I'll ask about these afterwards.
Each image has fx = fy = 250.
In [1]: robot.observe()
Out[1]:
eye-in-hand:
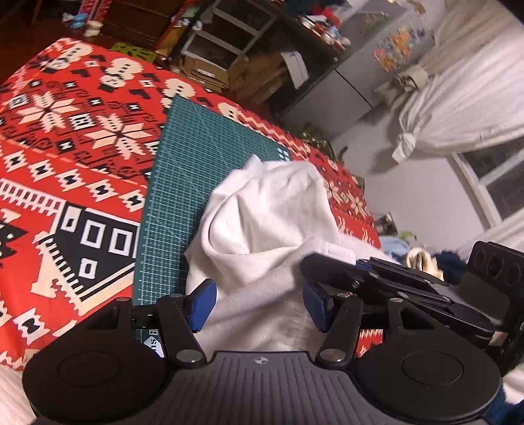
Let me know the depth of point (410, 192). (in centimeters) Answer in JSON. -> {"result_cm": 131.7}
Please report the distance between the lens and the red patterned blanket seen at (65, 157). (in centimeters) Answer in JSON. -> {"result_cm": 21.2}
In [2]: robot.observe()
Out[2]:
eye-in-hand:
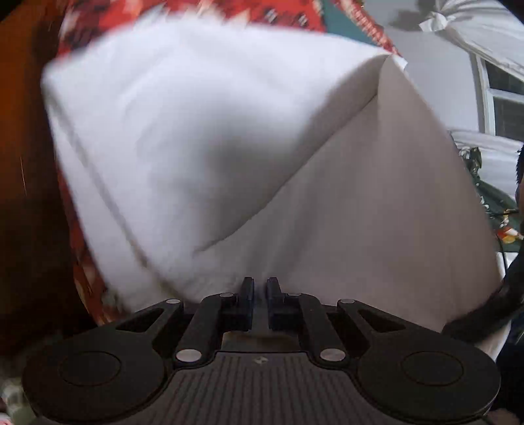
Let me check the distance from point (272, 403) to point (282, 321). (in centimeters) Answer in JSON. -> {"result_cm": 5.1}
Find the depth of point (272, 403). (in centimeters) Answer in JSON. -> {"result_cm": 4.3}
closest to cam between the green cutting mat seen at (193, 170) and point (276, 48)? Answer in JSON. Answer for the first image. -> {"result": "green cutting mat seen at (193, 170)"}
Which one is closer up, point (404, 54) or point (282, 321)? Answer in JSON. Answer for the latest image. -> {"result": "point (282, 321)"}
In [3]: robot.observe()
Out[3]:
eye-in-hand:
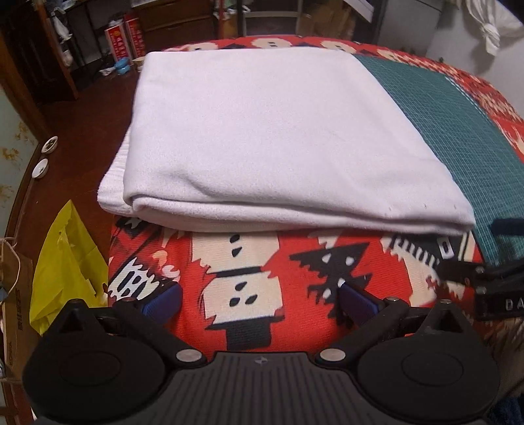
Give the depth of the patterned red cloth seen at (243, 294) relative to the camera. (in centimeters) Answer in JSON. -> {"result_cm": 14.2}
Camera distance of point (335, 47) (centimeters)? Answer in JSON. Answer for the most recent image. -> {"result_cm": 34.0}
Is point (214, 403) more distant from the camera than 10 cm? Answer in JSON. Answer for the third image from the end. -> {"result": false}
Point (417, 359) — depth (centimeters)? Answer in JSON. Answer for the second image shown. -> {"result_cm": 5.0}
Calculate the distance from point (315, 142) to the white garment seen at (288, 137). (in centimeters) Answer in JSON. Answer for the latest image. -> {"result_cm": 1.9}
